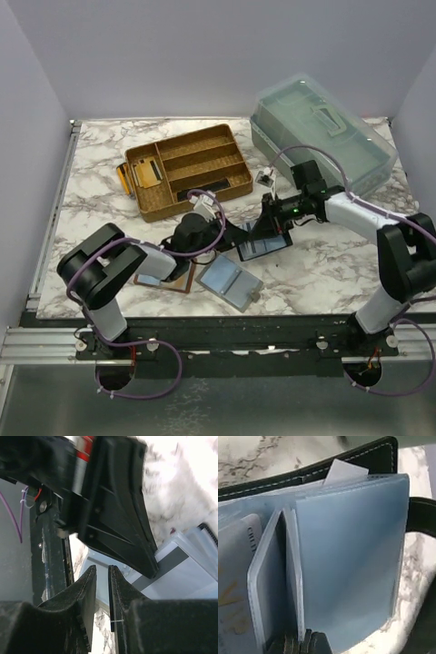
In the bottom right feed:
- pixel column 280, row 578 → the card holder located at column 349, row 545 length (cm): 4.8
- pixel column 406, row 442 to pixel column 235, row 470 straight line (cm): 16.6
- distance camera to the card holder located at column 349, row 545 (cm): 18.0
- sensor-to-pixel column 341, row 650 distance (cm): 20.7
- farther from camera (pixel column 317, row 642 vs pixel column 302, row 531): pixel column 302, row 531
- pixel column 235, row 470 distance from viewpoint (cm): 24.3
